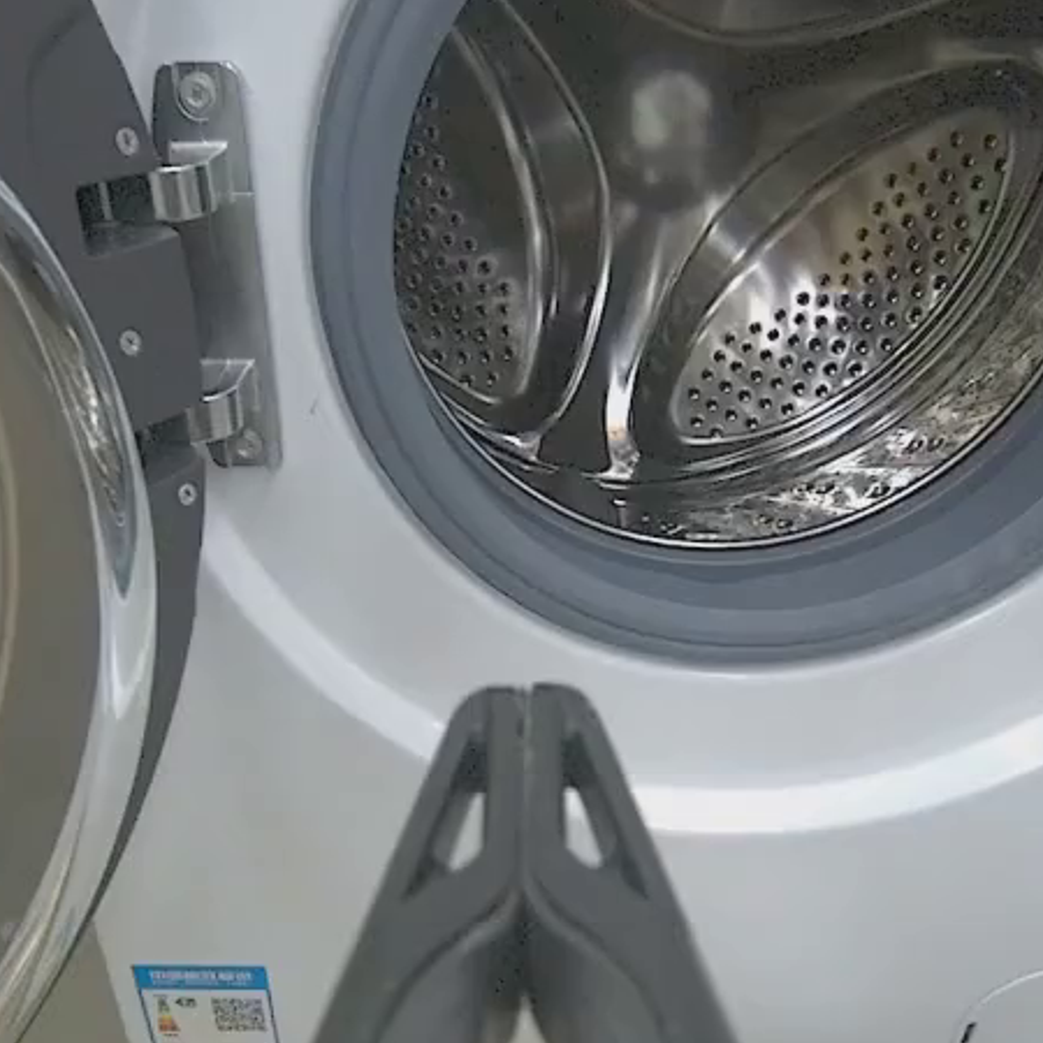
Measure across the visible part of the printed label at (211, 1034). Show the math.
Actual span ≈ 6.8 cm
Edges: (149, 1034), (276, 1034)
Span in the image = 276 − 149 = 127 px
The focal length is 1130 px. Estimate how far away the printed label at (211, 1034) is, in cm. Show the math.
Depth = focal length × actual span ÷ span in the image = 1130 × 6.8 ÷ 127 = 60.5 cm
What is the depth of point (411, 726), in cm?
49.3
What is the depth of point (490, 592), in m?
0.476
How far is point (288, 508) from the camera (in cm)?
45.0
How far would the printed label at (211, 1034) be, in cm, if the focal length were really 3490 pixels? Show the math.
Depth = focal length × actual span ÷ span in the image = 3490 × 6.8 ÷ 127 = 186.9 cm
